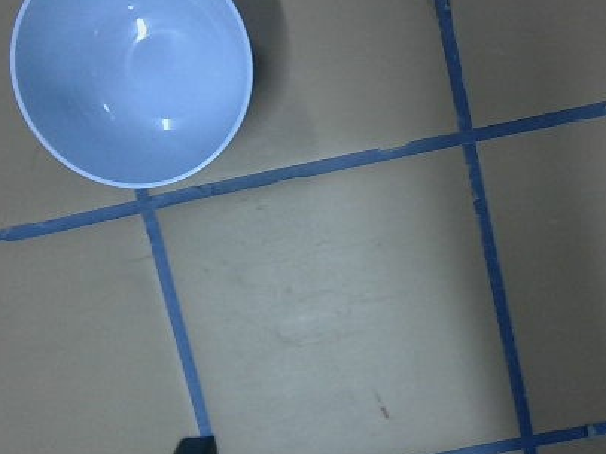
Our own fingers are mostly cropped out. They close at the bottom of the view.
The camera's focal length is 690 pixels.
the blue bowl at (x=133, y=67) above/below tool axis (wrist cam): 11.3 cm up
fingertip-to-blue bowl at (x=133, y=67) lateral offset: 18.0 cm to the left
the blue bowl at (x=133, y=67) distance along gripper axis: 33.5 cm
